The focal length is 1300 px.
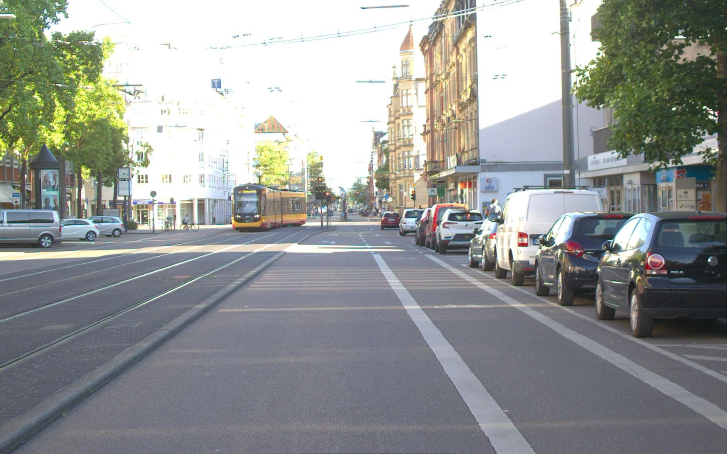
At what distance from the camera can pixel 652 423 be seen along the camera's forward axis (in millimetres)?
9588

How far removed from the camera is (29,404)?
10331mm

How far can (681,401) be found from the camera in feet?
34.6

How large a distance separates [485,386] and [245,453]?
11.5 feet

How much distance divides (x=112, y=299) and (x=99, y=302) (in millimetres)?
879

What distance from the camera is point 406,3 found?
43400 mm

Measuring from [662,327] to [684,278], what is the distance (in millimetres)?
643

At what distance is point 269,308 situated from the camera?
20277 millimetres

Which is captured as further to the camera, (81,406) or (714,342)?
(714,342)

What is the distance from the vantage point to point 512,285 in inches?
1015

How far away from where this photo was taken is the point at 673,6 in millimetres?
28995

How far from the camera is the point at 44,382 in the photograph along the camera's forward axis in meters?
11.6

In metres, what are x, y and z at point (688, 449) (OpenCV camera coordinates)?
(2.15, 1.49, 8.54)

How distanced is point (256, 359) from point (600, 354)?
3684mm

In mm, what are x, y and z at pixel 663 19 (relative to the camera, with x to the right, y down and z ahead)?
(6676, -4443, 28593)

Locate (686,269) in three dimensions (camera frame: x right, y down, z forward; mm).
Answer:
(3684, 533, 14704)

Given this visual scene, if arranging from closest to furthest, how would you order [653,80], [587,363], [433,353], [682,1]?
[587,363], [433,353], [682,1], [653,80]

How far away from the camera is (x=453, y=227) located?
44620 millimetres

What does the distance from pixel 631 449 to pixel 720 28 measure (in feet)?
92.0

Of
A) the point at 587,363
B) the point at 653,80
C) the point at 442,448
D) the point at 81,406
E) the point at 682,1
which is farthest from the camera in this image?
the point at 653,80

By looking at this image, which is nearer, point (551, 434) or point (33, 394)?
point (551, 434)

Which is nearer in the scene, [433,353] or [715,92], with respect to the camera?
[433,353]

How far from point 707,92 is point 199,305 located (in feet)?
52.7
